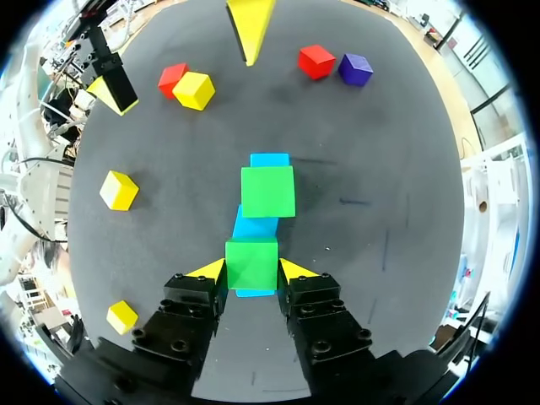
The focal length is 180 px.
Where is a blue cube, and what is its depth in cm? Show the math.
Position in the image: (246, 227)
Edges: (236, 221), (276, 230)
Size in the image = sqrt((276 - 236)**2 + (230 - 221)**2) = 41 px
Physical size ~ 3.0 cm
Distance from the camera = focal length * physical size / size in the image = 180 * 3.0 / 41 = 13.2 cm
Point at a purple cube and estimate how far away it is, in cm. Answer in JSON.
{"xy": [355, 71], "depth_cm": 14.5}
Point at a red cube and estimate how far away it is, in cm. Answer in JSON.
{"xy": [171, 75], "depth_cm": 14.9}
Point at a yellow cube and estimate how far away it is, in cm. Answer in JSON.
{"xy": [194, 90], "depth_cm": 14.3}
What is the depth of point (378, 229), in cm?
15.1
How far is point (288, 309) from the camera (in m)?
0.066
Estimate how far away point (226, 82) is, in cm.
17.7
